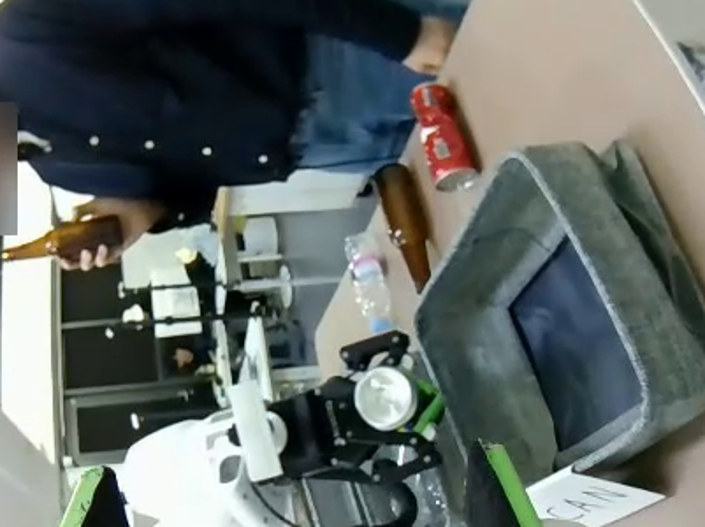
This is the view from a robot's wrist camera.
### What's the depth to the point at (426, 223)?
32.1 inches

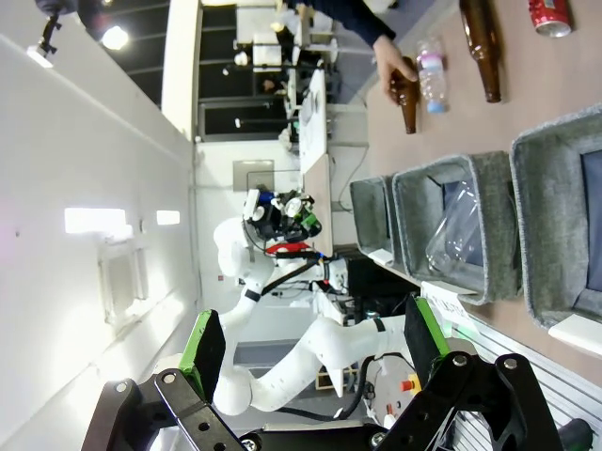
### What's the depth to the point at (502, 327)?
17.9 inches

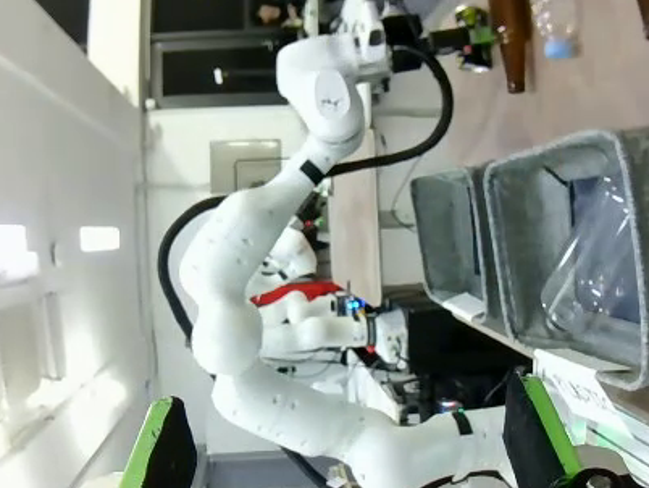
### What's the depth to the point at (159, 123)?
189.3 inches

